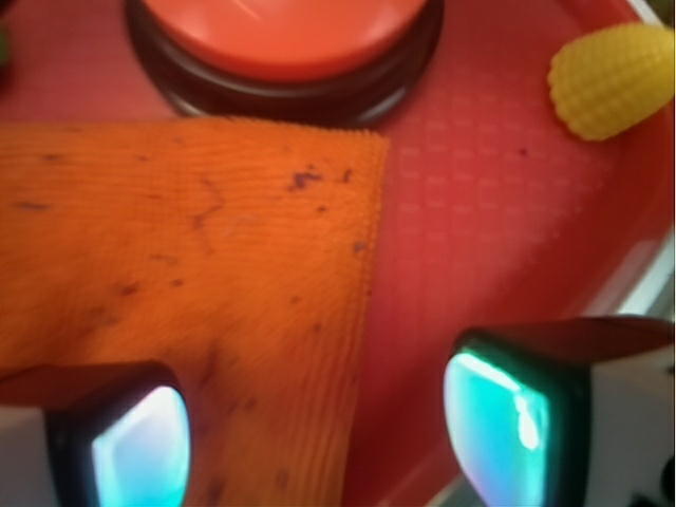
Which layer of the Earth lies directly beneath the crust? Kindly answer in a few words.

The mantle.

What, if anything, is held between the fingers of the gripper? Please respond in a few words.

Nothing; the gripper is empty.

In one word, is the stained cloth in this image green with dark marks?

Orange

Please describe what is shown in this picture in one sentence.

Two gripper fingers with shiny, bluish-green pads are positioned above a red tray holding a stained orange cloth, a round red object with a dark base, and a yellow corn-shaped item.

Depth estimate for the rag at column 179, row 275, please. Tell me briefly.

0.081m, roughly.

